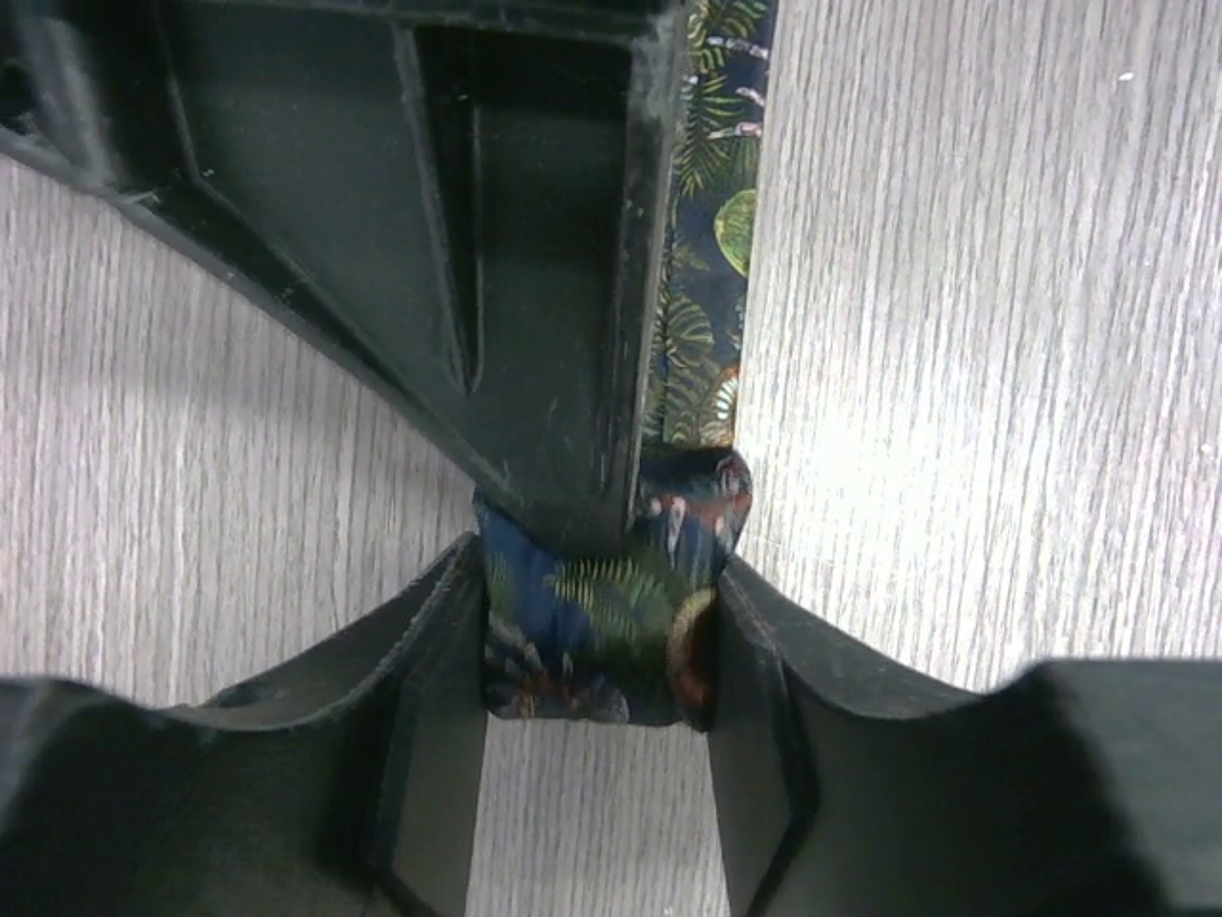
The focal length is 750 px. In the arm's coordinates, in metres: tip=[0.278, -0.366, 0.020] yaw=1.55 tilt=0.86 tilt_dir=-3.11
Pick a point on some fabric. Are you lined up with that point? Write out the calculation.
Fabric: pixel (604, 640)
Spot straight below the gripper: (595, 554)
Offset right in the image: about 0.003 m
Offset up in the image: about -0.009 m
Image right, in the arm's axes = (cos(yaw), sin(yaw)) = (cos(1.55), sin(1.55)) = (0.021, 1.000)
Image up, in the arm's axes = (-sin(yaw), cos(yaw)) = (-1.000, 0.021)
Move = offset right * image right + offset up * image up = 0.003 * (0.021, 1.000) + (-0.009) * (-1.000, 0.021) = (0.009, 0.003) m
Goal = tip + move = (0.278, -0.366) + (0.009, 0.003) = (0.287, -0.363) m
Length of the move = sqrt(0.009^2 + 0.003^2) = 0.009 m
Lined up (within 0.02 m)? 0.009 < 0.02, so yes
